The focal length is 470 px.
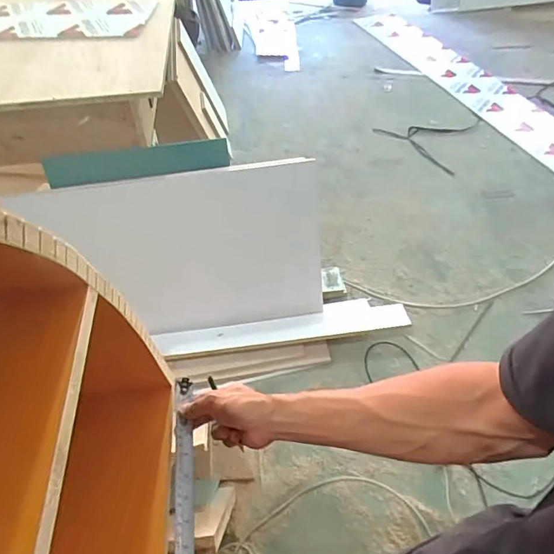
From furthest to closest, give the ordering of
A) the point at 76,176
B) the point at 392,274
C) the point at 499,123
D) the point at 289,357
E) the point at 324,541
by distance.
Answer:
1. the point at 499,123
2. the point at 392,274
3. the point at 289,357
4. the point at 76,176
5. the point at 324,541

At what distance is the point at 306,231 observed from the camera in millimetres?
2021

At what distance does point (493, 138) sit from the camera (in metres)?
2.334

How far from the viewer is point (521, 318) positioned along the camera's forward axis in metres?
1.659

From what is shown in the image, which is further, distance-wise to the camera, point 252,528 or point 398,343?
point 398,343

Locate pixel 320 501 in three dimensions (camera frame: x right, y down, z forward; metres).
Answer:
(0.121, 0.622, 1.308)

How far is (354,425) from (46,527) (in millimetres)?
305

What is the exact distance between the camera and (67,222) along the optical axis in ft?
4.924

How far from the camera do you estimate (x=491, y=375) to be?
0.399 metres

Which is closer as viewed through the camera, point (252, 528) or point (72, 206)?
point (252, 528)

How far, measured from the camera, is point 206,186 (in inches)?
70.77

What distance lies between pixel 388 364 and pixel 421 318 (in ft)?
0.716

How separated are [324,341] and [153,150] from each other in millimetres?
822

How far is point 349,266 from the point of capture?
188.9 cm

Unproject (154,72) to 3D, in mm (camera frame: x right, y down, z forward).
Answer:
(-342, -571, 1283)

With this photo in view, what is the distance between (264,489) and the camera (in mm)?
1325

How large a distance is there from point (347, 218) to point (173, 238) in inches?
30.46

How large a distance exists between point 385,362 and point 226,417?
114.3 cm

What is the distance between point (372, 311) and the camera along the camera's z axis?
1.672 m

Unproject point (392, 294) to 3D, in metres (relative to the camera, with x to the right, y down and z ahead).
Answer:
(0.441, 0.067, 1.776)

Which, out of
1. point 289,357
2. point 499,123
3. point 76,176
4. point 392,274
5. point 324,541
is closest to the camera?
point 324,541

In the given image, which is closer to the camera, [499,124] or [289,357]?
[289,357]

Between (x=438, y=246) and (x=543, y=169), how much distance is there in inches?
29.33
